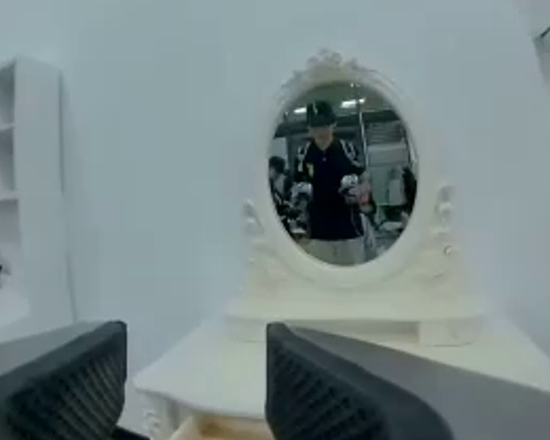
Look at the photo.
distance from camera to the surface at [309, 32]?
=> 98.3 cm.
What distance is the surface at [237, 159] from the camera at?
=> 110.6 cm.
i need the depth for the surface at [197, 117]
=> 110.3 cm.
